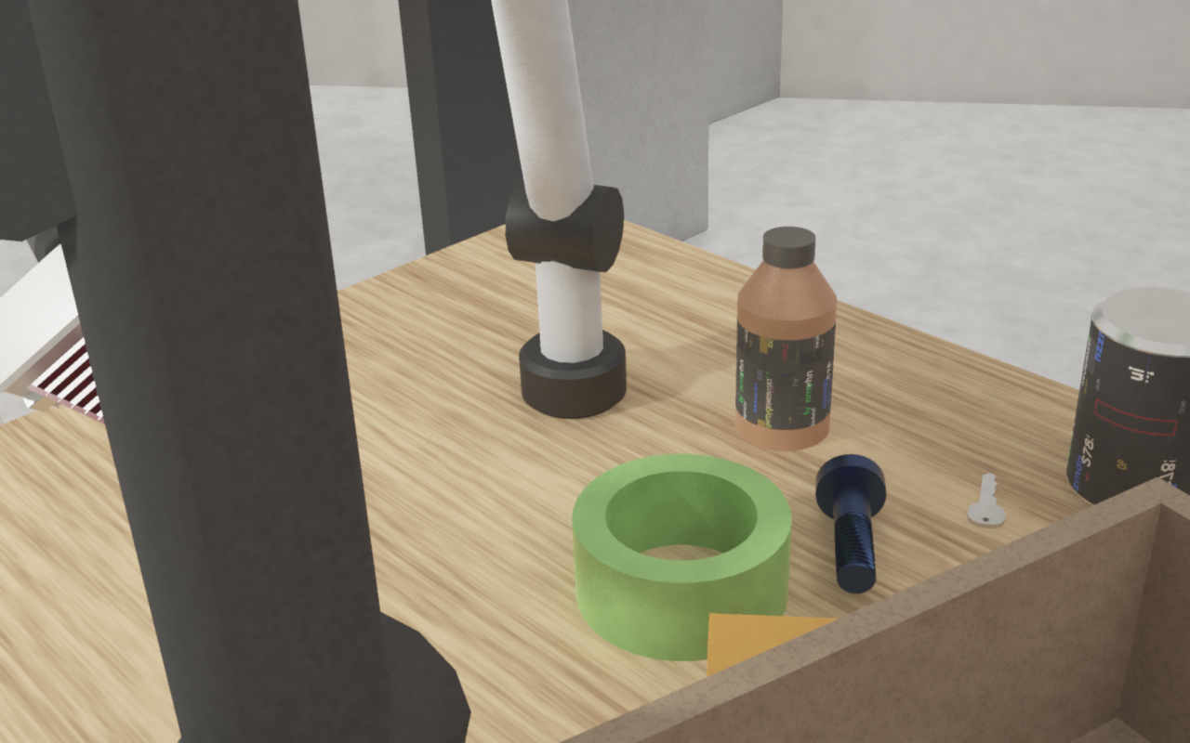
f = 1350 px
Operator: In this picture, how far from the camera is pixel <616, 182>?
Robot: 237.5 centimetres.
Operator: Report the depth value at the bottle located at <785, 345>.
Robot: 77.0 centimetres.
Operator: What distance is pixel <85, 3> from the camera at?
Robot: 26.7 centimetres.
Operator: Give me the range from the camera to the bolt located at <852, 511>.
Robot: 70.3 centimetres.
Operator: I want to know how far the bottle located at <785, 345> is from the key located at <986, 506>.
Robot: 14.2 centimetres.
